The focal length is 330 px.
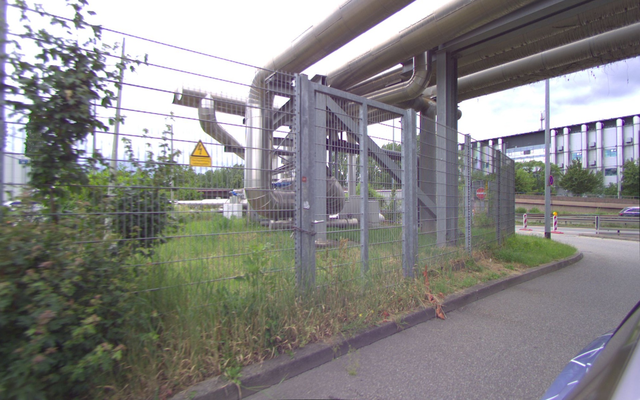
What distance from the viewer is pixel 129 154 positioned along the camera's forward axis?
2697 mm

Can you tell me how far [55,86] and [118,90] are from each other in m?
0.41

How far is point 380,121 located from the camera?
453 centimetres

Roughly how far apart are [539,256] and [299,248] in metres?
5.62

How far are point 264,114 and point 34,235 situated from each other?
6.93 ft

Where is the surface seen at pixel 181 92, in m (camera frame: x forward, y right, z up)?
(2.88, -1.17, 0.86)

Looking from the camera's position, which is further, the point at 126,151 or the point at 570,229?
the point at 570,229

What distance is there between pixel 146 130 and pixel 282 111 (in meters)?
1.30

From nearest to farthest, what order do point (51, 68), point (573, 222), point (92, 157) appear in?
point (51, 68) < point (92, 157) < point (573, 222)

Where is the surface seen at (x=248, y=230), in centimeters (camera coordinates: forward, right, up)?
(316, -64, -32)

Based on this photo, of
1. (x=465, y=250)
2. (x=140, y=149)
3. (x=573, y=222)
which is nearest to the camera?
(x=140, y=149)

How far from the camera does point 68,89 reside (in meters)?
2.31

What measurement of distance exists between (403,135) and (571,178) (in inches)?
2622

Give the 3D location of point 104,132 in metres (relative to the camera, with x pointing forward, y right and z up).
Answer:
(2.53, -1.61, 0.47)

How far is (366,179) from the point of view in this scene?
4327 millimetres

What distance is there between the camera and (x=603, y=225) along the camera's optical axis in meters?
27.2

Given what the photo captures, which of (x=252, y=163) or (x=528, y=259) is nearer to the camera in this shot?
(x=252, y=163)

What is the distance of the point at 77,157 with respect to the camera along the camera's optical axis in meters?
2.45

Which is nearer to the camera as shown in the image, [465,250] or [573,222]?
[465,250]

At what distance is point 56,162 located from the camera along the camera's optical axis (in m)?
2.37

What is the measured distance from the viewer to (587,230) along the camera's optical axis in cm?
2483

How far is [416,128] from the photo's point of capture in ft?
16.6

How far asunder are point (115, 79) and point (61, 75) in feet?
1.35
